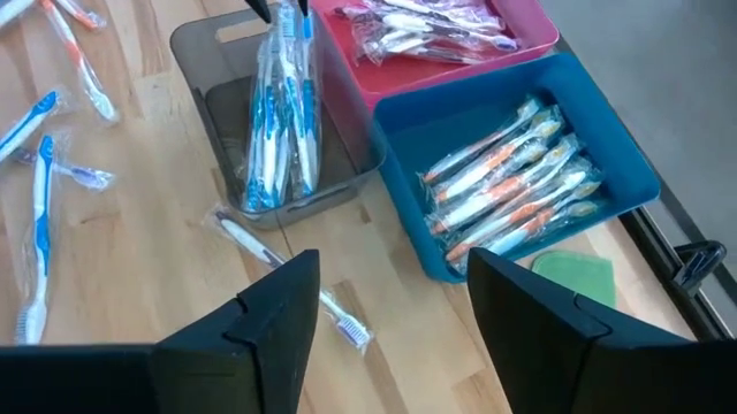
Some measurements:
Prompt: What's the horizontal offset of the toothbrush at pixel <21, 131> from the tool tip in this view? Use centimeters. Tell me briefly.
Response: For the toothbrush at pixel <21, 131>: 33.2 cm left.

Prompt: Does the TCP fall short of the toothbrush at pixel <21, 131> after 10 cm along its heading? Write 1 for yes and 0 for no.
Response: 1

